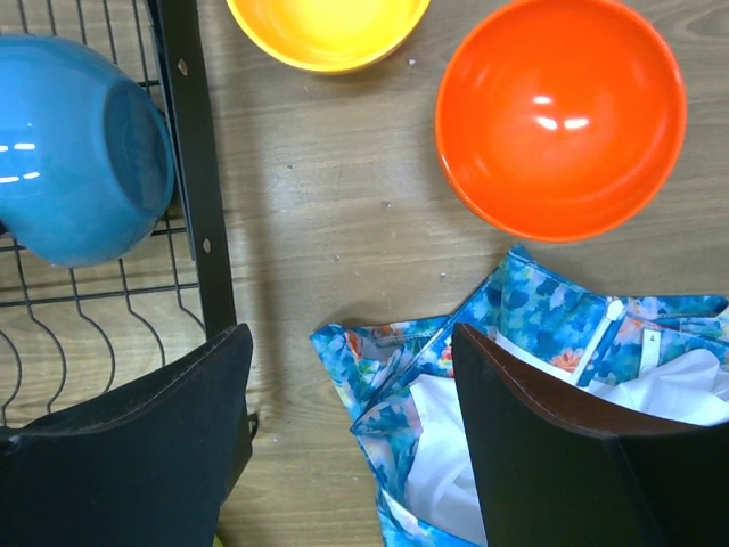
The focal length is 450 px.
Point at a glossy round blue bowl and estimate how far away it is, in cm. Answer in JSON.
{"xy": [79, 148], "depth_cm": 19.4}
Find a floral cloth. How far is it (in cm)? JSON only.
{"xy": [535, 329], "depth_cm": 25.0}
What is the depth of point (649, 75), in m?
0.205
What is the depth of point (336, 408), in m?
0.317
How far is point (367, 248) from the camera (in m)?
0.298
